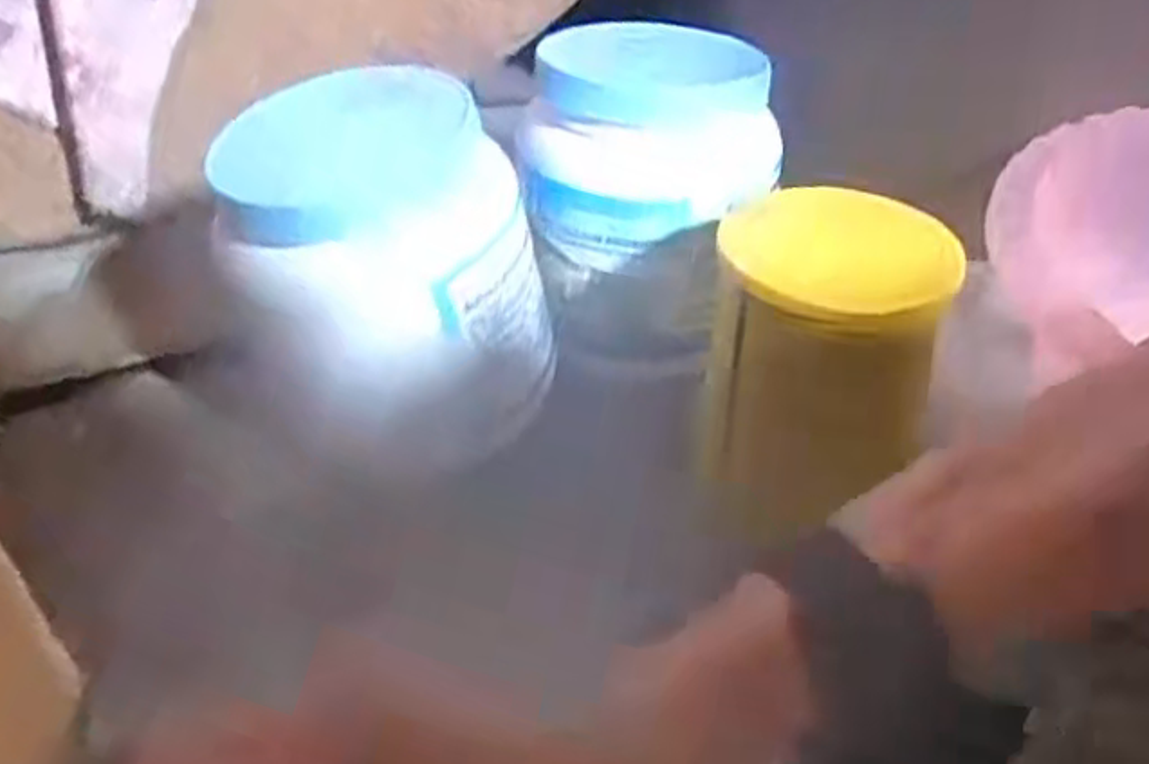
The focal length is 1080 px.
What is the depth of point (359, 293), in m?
0.452
